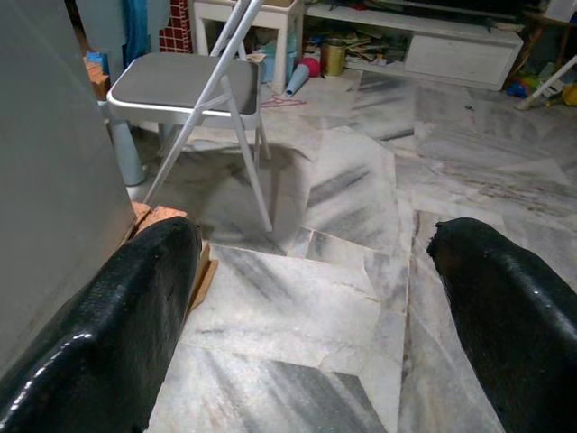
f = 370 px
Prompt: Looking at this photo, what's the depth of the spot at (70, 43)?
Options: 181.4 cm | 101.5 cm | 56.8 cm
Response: 56.8 cm

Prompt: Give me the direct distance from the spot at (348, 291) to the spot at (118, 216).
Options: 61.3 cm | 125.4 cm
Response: 61.3 cm

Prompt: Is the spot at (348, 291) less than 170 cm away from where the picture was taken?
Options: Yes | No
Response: Yes

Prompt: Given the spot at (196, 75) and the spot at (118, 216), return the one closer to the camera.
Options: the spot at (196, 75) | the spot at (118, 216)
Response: the spot at (118, 216)

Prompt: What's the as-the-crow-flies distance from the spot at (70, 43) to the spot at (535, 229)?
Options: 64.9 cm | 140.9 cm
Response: 140.9 cm

